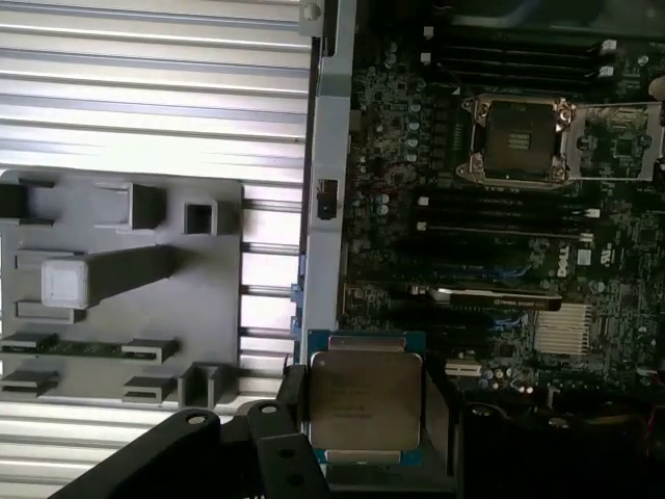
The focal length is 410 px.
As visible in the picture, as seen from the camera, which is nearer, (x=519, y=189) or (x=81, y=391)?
(x=519, y=189)

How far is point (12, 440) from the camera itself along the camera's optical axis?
15.49 inches

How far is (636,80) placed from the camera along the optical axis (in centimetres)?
34.6

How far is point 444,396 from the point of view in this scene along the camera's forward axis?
0.13 metres

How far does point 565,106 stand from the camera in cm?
34.4

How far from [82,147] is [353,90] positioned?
0.25 meters

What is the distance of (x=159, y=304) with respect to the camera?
37.5 centimetres

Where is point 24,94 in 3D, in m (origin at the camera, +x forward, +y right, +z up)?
(0.366, -0.278, 0.144)

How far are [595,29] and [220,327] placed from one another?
410 millimetres

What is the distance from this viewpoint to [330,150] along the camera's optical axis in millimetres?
201

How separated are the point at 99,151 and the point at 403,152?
10.74 inches

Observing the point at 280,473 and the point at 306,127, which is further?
the point at 306,127

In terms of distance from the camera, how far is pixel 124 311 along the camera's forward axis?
1.230 ft

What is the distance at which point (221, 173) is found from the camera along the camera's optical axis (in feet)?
1.21

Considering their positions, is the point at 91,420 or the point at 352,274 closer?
the point at 352,274

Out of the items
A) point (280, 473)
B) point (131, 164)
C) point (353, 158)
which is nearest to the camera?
point (280, 473)

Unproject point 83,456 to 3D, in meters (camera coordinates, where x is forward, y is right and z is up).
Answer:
(0.396, -0.244, -0.198)

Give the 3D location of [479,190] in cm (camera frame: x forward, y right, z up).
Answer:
(35.1, 12.5, 5.4)

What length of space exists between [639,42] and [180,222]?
42.5cm

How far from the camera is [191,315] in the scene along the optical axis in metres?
0.38

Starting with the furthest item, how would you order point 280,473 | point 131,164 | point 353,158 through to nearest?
point 131,164
point 353,158
point 280,473

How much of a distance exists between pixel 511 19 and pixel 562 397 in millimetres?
327

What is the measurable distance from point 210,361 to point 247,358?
3.4 cm
